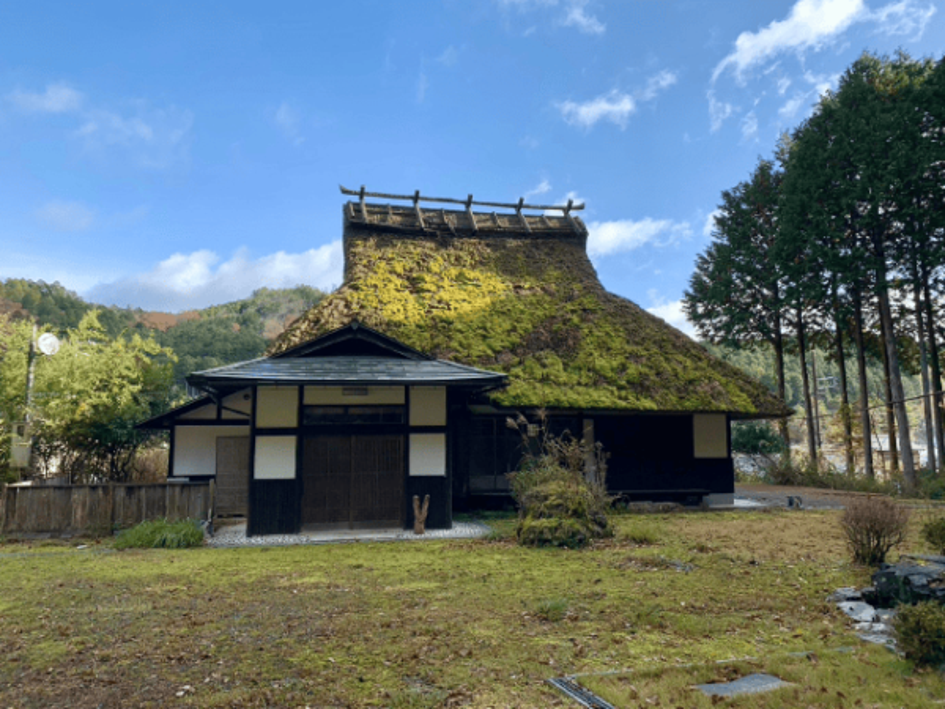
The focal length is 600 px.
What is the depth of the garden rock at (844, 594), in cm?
613.1
